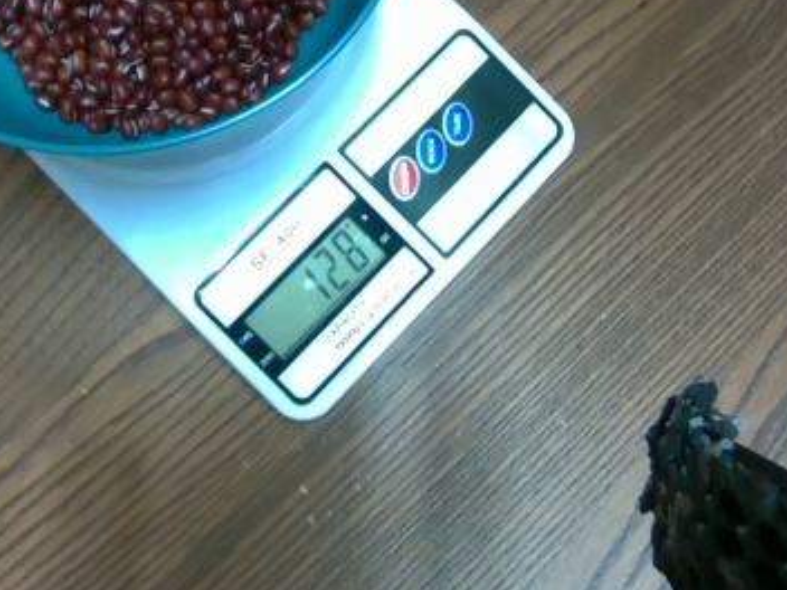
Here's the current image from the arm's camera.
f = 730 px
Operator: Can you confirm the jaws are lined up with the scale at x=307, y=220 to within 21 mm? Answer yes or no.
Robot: no
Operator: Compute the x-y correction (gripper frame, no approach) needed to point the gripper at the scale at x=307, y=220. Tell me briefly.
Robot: Move the gripper 2 mm left and 50 mm down.
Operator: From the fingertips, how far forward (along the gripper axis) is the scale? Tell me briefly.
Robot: Estimated 159 mm.
